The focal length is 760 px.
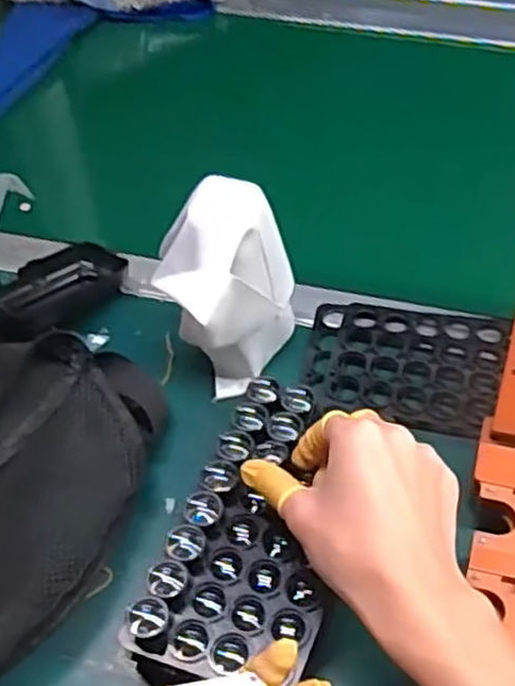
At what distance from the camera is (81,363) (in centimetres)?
52.9

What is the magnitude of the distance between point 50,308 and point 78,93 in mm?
497

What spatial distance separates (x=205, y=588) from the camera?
1.352ft

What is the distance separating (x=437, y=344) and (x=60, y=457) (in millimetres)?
277

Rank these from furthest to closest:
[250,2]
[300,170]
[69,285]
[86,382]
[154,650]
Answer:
[300,170] > [250,2] > [69,285] > [86,382] > [154,650]

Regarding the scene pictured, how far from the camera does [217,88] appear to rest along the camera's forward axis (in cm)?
99.3

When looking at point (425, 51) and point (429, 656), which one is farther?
point (425, 51)

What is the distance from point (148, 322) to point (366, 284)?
58.9 cm

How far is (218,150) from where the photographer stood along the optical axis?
3.463ft

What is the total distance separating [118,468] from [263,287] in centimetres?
15.2

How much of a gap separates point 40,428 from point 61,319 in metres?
0.12

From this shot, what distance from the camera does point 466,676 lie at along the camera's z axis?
294mm

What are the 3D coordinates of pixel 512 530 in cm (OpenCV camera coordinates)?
(15.0, 11.0, 42.4)

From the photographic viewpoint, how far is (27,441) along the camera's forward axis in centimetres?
48.9

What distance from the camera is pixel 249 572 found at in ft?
1.36

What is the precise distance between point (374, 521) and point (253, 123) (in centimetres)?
77.5

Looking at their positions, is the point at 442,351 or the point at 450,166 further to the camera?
the point at 450,166

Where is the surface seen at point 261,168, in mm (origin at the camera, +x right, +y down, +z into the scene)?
(8, -226, 1071)

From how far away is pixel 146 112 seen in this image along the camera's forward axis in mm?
1020

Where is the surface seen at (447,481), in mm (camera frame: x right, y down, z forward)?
(100, 73, 386)

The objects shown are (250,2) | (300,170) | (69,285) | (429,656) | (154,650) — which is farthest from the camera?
(300,170)

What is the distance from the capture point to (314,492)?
0.38 meters
